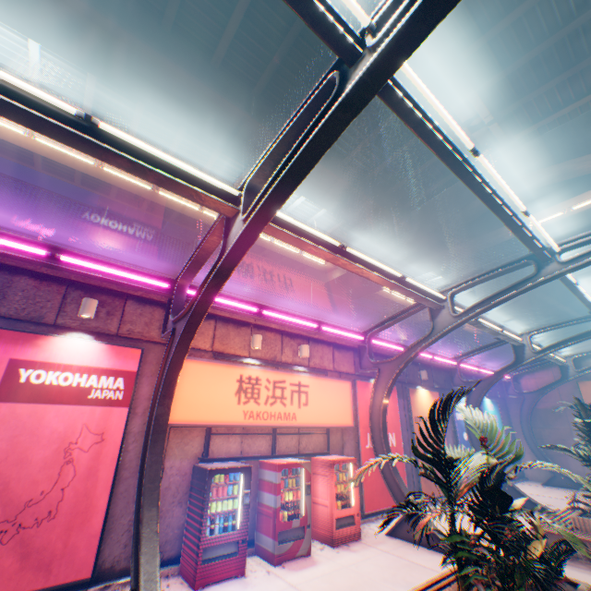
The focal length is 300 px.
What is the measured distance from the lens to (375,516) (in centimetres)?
1009

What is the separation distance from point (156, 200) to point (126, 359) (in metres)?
11.7

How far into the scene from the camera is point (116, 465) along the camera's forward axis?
6.24 metres

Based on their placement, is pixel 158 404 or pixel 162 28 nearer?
pixel 158 404

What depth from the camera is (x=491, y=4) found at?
31.7ft

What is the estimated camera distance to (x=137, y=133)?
535 inches

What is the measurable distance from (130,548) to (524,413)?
21.4 m

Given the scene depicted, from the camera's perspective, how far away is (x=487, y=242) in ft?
54.0

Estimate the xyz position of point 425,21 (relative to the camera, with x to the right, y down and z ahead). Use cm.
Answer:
(123, -259, 280)

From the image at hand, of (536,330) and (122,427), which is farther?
(536,330)

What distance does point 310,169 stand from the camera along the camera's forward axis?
400 cm

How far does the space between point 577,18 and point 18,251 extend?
56.2 ft

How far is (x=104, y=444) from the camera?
620 centimetres

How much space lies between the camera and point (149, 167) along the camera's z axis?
4344 mm

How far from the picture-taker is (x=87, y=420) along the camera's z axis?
614 cm

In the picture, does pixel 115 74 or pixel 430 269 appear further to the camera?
pixel 430 269

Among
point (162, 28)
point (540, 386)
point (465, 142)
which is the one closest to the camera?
point (465, 142)

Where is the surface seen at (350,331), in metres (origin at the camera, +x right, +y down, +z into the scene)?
(2.03, 1.31, 10.91)

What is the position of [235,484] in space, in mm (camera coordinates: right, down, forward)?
(-1383, 4386, 6863)

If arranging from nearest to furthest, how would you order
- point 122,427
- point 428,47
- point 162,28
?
point 122,427 → point 162,28 → point 428,47

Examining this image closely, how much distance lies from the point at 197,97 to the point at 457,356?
1648cm

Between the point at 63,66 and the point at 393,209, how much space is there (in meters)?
16.1

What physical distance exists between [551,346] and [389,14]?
568 inches
